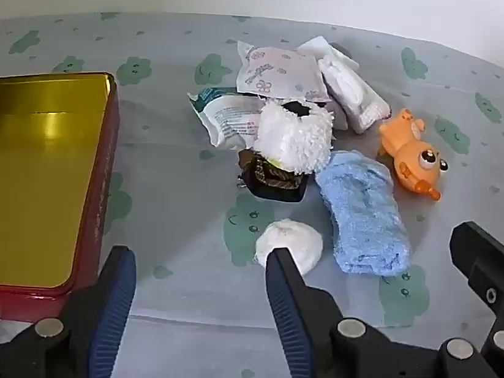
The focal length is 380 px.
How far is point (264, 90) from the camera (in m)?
0.329
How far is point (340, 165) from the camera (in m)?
0.297
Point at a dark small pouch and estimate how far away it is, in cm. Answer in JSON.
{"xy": [274, 182], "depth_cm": 29.3}
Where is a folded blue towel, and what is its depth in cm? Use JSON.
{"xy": [364, 216], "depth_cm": 26.7}
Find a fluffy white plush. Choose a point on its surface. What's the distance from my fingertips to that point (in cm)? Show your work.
Where the fingertips would meet: pixel (198, 252), depth: about 13.1 cm
Fluffy white plush: pixel (295, 139), depth: about 29.2 cm
Forward = object depth - fingertip depth = 29.2 - 13.1 = 16.1 cm
Right of the fingertips: about 7.6 cm
Down from the fingertips: about -4.6 cm
Distance = sqrt(forward^2 + right^2 + down^2) = sqrt(16.1^2 + 7.6^2 + (-4.6)^2) = 18.4 cm
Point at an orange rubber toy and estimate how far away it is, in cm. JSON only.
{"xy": [417, 161], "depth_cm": 29.3}
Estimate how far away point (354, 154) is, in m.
0.301
